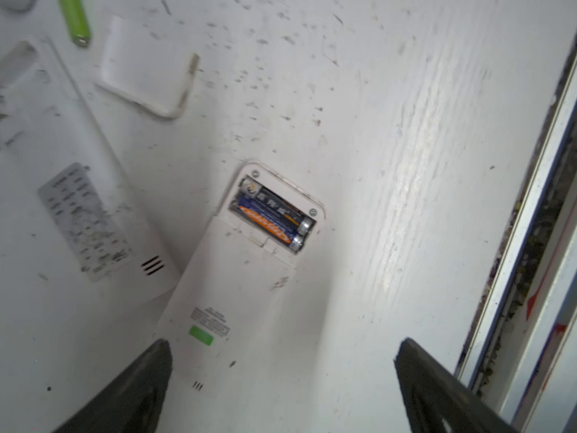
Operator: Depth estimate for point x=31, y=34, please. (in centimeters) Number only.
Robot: 13.7
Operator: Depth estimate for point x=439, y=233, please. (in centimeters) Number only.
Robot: 14.1
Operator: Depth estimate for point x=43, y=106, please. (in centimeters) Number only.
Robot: 12.9
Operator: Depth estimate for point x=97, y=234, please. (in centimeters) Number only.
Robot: 14.0
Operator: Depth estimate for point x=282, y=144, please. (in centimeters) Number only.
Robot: 13.8
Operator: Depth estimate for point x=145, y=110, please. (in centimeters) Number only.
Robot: 14.0
